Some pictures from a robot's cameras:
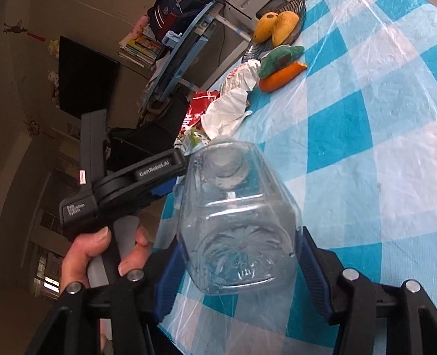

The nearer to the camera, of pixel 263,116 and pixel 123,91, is pixel 263,116.
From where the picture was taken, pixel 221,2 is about 88.9 cm away.
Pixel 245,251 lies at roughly 10.6 cm from the camera.
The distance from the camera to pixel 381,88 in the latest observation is 11.0 cm.
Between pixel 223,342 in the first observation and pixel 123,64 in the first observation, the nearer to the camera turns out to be pixel 223,342 in the first observation.
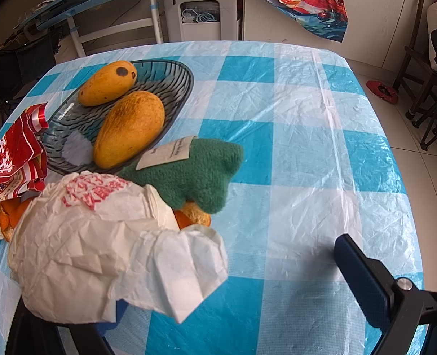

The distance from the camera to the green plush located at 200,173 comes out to 11.0 cm.
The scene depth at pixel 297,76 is 19.6 cm.
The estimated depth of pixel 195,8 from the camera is 84.7 cm.
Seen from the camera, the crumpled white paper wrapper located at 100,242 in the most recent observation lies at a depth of 6.3 cm.
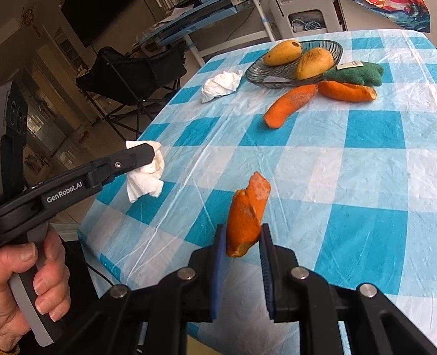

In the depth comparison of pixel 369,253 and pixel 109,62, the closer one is pixel 369,253.
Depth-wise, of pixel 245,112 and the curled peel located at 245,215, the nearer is the curled peel located at 245,215.
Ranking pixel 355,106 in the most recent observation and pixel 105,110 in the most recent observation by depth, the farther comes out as pixel 105,110 in the most recent observation.
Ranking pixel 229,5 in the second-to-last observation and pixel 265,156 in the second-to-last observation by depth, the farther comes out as pixel 229,5 in the second-to-last observation.
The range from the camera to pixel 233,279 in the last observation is 13.9 cm.
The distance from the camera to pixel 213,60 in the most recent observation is 48.2 cm.
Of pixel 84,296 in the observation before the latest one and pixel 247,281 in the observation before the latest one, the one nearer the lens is pixel 84,296 in the observation before the latest one.
